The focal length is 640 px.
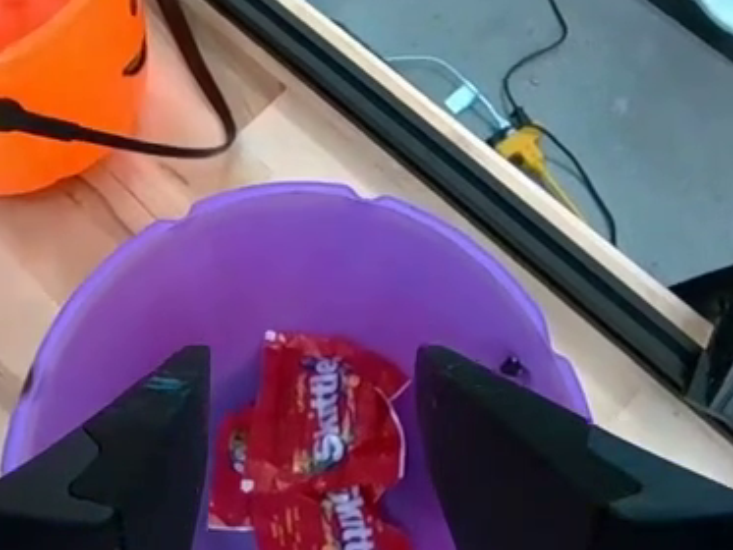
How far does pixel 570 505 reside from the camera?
69 millimetres

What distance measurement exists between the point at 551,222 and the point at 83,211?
9.68 inches

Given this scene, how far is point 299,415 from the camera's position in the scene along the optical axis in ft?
0.914

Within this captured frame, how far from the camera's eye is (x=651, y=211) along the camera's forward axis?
1341 mm

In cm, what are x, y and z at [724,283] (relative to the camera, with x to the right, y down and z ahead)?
(17.9, 0.4, 35.3)

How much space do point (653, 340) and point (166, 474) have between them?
0.313 meters

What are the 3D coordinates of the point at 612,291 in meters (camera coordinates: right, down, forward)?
(0.120, 0.008, 0.340)

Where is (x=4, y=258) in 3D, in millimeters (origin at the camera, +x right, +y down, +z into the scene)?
(-191, -9, 314)

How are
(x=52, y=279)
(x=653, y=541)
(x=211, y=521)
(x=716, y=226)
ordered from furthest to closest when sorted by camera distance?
1. (x=716, y=226)
2. (x=52, y=279)
3. (x=211, y=521)
4. (x=653, y=541)

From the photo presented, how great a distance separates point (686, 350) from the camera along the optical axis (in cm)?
33.6

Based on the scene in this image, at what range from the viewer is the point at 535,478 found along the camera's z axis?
0.245 feet

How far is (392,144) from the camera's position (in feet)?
1.157

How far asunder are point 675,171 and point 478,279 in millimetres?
1313

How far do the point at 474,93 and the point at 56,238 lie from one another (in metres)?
1.152

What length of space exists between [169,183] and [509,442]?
0.295 m

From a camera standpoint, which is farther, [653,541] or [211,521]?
[211,521]

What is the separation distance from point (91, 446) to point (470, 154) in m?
0.329

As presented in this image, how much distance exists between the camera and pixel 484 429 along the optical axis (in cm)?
8.5

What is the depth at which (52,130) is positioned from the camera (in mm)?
236

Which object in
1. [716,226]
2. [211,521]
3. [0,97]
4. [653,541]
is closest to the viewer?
[653,541]

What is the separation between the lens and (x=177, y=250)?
206mm

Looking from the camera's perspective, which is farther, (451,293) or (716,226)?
(716,226)

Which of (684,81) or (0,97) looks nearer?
(0,97)
